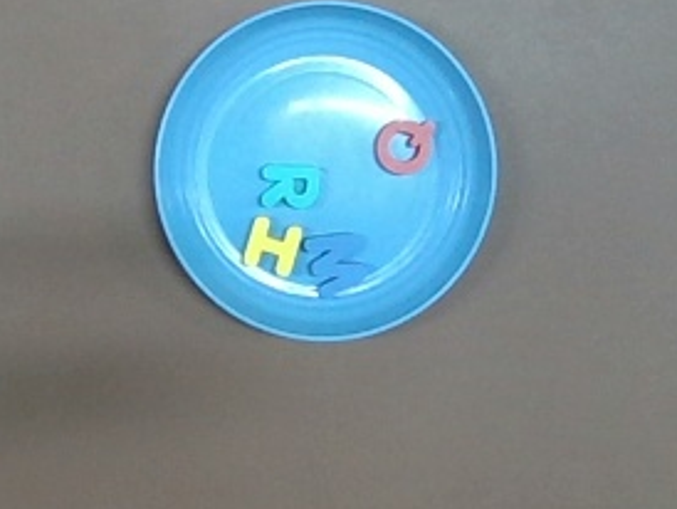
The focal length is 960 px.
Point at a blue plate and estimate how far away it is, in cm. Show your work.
Position in the image: (327, 137)
Endpoints: (156, 170), (495, 170)
Apparent size = 495 - 156 = 339 px
Actual size: about 19.6 cm
Depth = focal length * actual size / apparent size = 960 * 19.6 / 339 = 55.5 cm
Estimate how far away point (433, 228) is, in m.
0.57
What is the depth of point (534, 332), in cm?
58.1
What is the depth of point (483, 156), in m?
0.55
